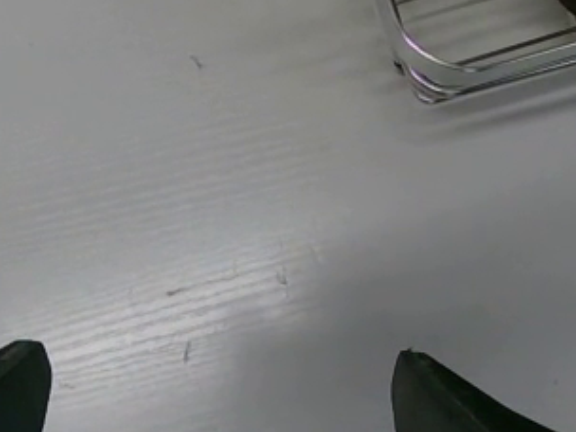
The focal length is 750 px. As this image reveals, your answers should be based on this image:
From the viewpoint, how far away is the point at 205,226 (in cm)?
30.8

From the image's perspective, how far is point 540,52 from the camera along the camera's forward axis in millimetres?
309

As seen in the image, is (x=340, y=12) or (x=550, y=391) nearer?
(x=550, y=391)

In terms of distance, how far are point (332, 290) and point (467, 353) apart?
59 mm

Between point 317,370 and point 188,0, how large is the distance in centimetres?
16.3

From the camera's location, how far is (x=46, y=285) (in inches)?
12.15

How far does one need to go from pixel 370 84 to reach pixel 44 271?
157mm

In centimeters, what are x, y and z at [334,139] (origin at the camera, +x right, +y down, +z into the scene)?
(1.9, -3.1, 31.0)

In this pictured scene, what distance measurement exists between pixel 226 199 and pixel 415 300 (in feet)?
0.286

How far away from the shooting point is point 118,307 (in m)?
0.306

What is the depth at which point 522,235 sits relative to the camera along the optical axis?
30.2 centimetres

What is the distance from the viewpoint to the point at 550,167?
30.5 cm

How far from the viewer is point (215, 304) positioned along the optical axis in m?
0.305

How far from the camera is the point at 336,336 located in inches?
11.85

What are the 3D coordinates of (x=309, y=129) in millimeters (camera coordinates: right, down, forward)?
(8, -35, 311)

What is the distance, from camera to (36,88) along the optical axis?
318 mm

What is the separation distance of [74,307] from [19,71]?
0.343 feet

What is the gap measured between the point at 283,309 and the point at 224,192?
54 millimetres

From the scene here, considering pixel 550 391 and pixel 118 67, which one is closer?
pixel 550 391

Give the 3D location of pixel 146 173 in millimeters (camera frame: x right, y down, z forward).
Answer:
(-59, -18, 312)
